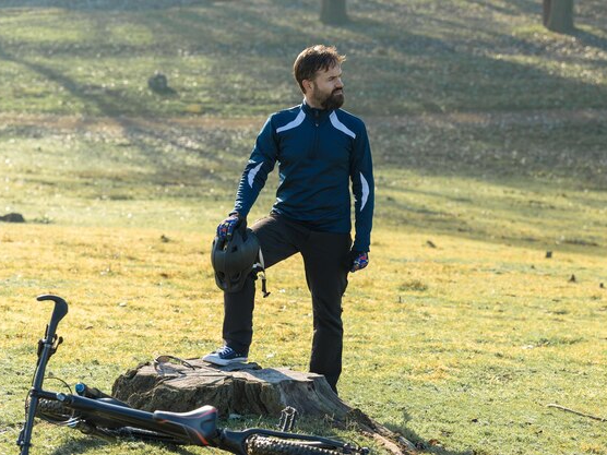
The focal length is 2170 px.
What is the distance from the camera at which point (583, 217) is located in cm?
4952

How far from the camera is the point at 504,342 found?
2161cm

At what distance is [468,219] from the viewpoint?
47184 millimetres

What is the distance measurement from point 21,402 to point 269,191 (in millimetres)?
36778

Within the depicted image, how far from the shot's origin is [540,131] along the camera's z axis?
68553 mm

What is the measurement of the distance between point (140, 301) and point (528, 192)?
32.4 meters

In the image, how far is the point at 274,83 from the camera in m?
77.8

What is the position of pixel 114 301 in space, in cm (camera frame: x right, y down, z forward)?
(-205, 80, 2348)

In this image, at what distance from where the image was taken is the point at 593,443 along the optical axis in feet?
47.7

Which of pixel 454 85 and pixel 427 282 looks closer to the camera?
pixel 427 282

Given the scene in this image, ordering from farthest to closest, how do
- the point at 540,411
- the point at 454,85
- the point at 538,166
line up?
1. the point at 454,85
2. the point at 538,166
3. the point at 540,411

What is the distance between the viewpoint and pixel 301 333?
2112cm

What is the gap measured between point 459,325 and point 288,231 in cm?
865

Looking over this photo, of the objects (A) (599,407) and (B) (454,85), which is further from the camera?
(B) (454,85)

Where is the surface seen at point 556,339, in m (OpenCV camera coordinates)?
(2.57, 1.14, 22.08)

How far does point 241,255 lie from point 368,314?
10.2 metres

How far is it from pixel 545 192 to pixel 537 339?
33.5m

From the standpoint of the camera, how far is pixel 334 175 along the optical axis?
48.6ft

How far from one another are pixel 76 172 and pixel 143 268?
26.3 meters

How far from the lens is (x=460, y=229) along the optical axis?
147 feet

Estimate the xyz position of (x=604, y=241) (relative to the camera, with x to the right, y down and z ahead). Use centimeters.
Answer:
(612, 29, 4414)

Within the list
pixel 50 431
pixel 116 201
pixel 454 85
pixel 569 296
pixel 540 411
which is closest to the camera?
pixel 50 431

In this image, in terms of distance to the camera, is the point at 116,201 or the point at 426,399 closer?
the point at 426,399
